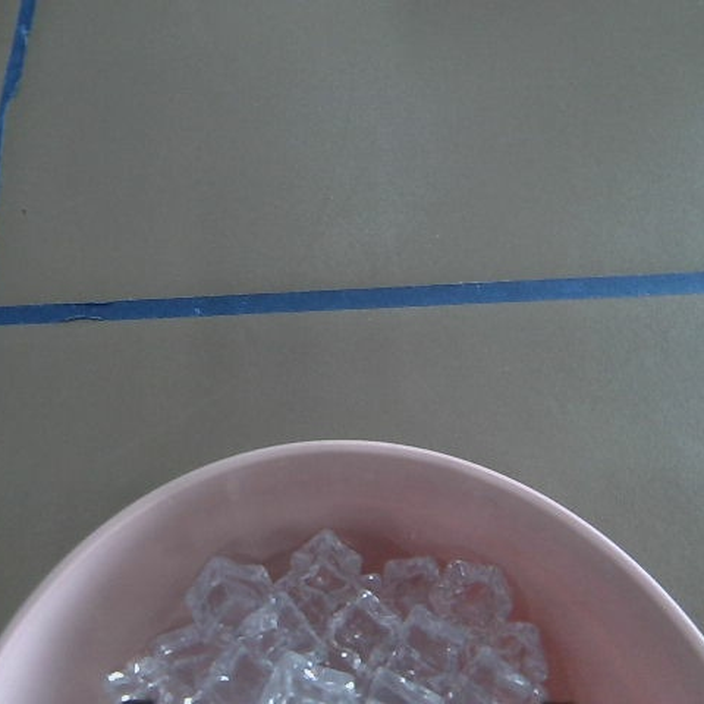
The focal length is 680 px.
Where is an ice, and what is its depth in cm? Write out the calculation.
Pixel: (297, 681)
Endpoints: (270, 678), (352, 678)
Size in pixels = 352 - 270 = 82 px
Actual size ≈ 2.6 cm
Depth = focal length * actual size / size in pixels = 680 * 2.6 / 82 = 21.6 cm
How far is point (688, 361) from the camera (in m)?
0.286
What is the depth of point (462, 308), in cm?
30.4
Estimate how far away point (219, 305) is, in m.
0.317
